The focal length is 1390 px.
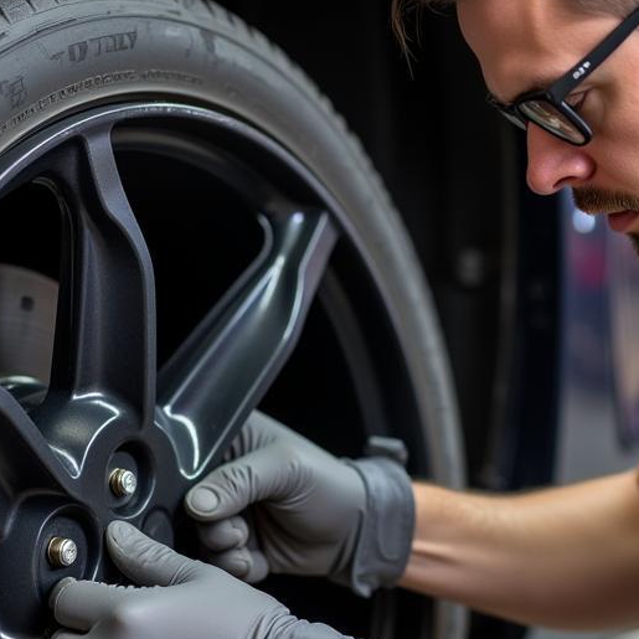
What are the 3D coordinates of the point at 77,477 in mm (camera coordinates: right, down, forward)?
(-172, 113, 1009)

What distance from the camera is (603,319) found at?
150 cm

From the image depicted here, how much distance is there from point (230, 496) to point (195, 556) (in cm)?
9

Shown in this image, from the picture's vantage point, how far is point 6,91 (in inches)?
35.9

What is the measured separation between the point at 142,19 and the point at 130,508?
370mm

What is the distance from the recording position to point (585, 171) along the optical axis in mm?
1084

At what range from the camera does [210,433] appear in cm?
115

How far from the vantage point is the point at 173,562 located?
1051 millimetres

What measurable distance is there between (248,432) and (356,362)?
0.40ft

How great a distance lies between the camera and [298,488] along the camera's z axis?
126 centimetres

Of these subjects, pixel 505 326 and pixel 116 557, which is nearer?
pixel 116 557

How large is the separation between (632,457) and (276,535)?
1.68 ft

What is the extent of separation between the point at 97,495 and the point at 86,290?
0.49ft

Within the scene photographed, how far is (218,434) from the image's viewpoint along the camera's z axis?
115cm

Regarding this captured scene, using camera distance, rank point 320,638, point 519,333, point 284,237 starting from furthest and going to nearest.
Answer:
point 519,333
point 284,237
point 320,638

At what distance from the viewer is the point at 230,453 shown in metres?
1.28

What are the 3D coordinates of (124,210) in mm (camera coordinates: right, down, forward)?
(-141, -79, 1025)

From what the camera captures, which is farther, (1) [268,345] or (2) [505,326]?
(2) [505,326]

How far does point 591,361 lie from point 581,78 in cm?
54

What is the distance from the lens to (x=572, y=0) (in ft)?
3.32

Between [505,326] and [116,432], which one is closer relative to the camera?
[116,432]

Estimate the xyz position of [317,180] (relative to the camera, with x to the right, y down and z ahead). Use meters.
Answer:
(0.00, -0.12, 1.22)

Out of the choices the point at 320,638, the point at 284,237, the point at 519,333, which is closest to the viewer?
the point at 320,638
